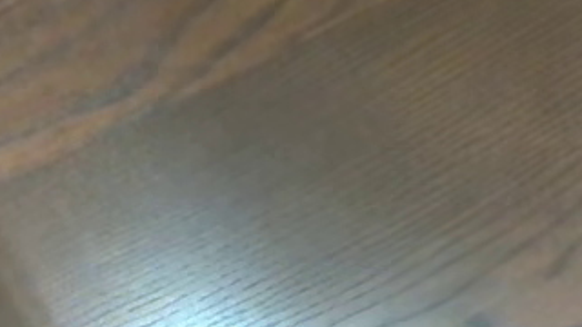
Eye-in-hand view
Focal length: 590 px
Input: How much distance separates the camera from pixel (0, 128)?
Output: 0.303 meters
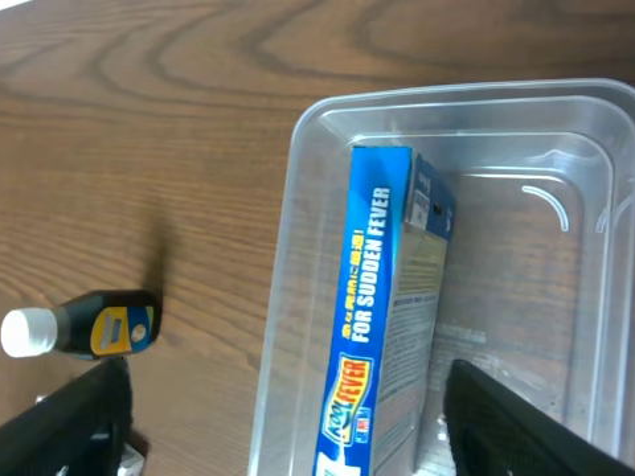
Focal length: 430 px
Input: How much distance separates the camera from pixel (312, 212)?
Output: 0.208 meters
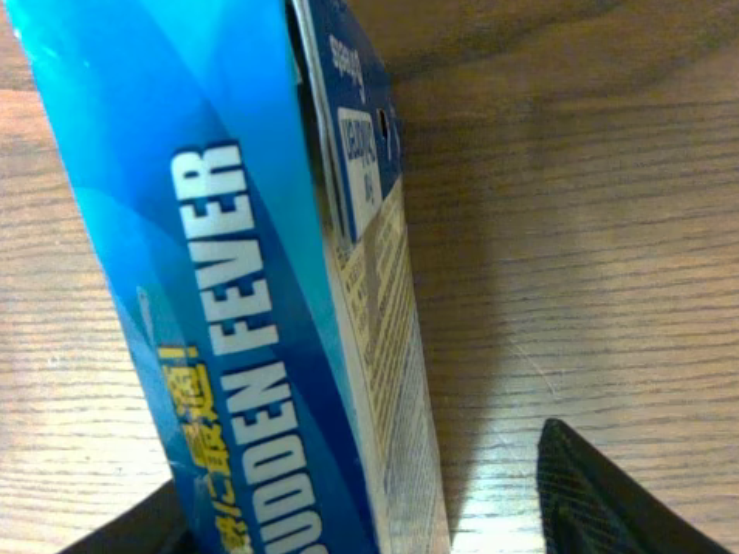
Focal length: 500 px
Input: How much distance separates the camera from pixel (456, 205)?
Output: 0.145 meters
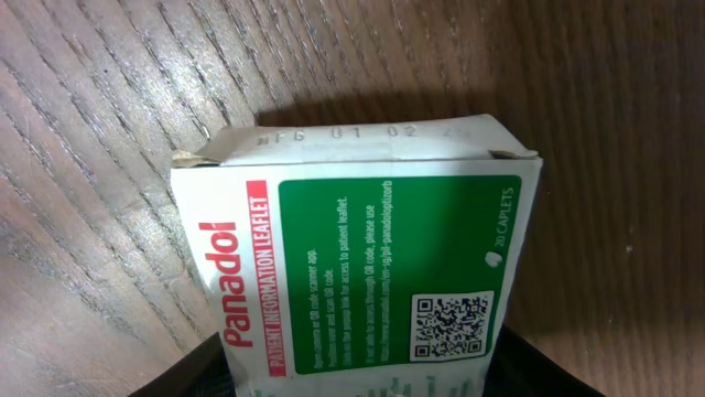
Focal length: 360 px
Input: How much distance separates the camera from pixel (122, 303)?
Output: 0.096 meters
